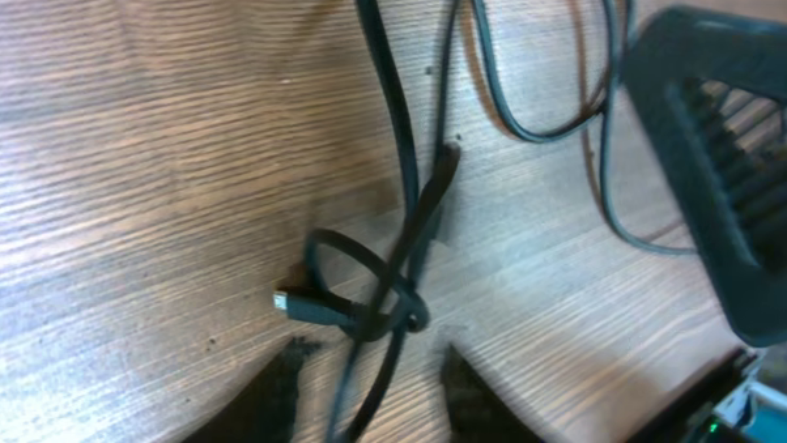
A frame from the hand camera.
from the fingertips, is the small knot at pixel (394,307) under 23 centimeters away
yes
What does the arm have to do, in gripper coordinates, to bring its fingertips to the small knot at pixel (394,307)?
0.9 centimeters to the right / 7.2 centimeters down / 10.6 centimeters forward
